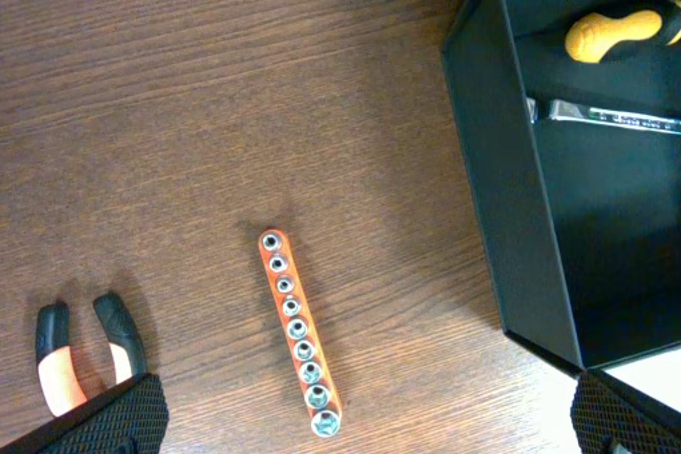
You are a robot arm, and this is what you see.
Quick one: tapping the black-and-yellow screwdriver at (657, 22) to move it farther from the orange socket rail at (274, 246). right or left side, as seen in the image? Left.
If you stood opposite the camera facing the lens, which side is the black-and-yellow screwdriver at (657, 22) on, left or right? Left.
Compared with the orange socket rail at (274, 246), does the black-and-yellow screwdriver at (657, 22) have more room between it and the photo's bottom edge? Yes.
